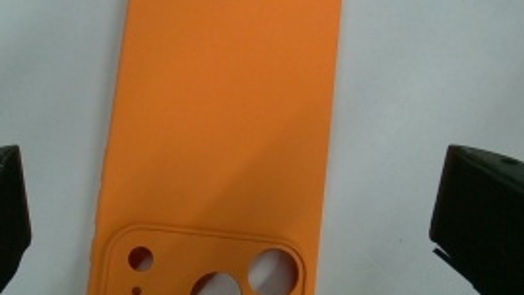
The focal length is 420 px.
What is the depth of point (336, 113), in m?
0.161
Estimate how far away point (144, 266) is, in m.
0.138
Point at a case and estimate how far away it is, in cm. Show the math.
Position in the image: (229, 74)
Opposite edges: (107, 141), (327, 163)
Apparent size = sqrt((327 - 107)^2 + (163 - 141)^2) = 221 px
Real size: about 7.5 cm
Depth = focal length * real size / apparent size = 420 * 7.5 / 221 = 14.3 cm
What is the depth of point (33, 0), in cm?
14.8
